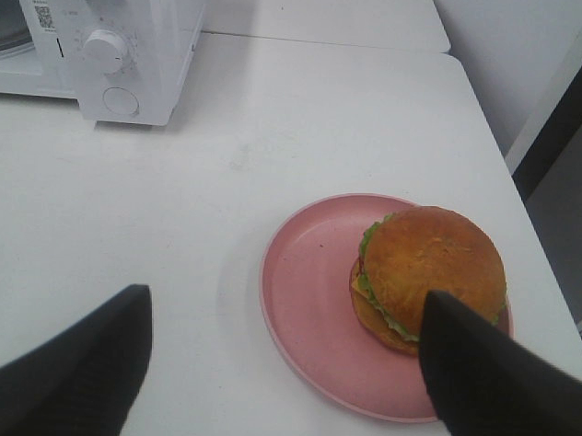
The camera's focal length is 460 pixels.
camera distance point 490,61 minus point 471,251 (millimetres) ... 365
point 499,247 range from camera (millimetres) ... 452
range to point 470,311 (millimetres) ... 111
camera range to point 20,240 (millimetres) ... 418
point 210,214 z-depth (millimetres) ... 452
